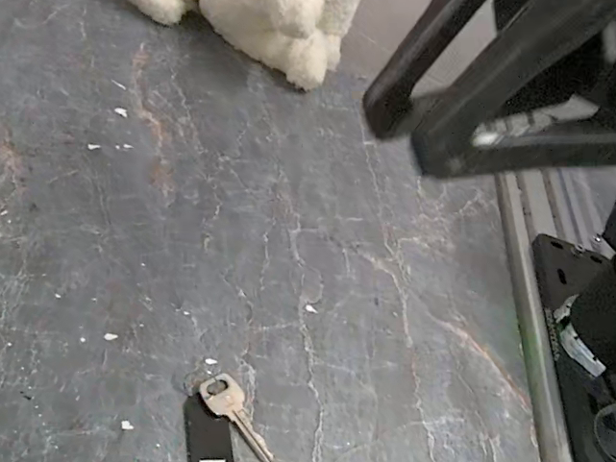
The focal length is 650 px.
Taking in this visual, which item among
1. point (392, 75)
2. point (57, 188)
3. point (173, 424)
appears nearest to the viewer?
point (392, 75)

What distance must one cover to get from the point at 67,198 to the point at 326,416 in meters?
0.206

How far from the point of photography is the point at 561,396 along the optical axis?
434mm

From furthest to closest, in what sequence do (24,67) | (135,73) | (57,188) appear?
1. (135,73)
2. (24,67)
3. (57,188)

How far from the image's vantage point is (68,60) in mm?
506

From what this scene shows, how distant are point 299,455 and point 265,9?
1.137ft

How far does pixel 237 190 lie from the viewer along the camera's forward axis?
468mm

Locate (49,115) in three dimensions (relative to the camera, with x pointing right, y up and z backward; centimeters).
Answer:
(-18.7, 7.9, -45.4)

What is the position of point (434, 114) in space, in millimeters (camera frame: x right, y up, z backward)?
(31, 27, -161)

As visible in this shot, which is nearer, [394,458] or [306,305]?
[394,458]

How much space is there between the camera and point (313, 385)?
37.3 cm

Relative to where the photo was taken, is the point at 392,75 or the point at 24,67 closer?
the point at 392,75

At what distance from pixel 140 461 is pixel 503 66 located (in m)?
0.243

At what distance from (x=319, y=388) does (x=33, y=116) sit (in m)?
0.269

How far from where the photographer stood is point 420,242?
1.627ft

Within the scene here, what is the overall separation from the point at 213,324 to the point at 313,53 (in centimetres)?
28.4

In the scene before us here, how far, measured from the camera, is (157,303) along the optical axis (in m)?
0.375

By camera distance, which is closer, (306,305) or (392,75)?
(392,75)

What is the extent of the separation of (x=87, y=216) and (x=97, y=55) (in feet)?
0.593

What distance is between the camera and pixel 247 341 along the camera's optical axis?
1.241 ft

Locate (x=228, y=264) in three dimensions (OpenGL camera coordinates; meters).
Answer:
(-0.052, -0.019, -0.415)

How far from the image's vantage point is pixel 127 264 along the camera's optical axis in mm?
388

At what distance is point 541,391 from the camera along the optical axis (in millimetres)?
435
